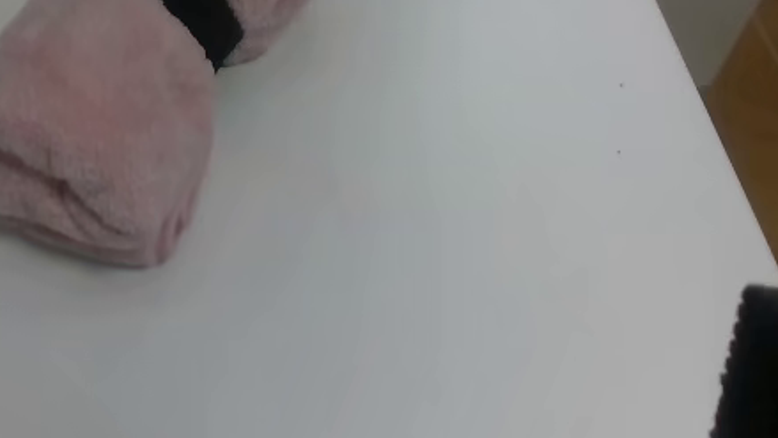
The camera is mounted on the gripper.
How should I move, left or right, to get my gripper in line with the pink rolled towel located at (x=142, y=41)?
left

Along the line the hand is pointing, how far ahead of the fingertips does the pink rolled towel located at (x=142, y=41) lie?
25.2 centimeters

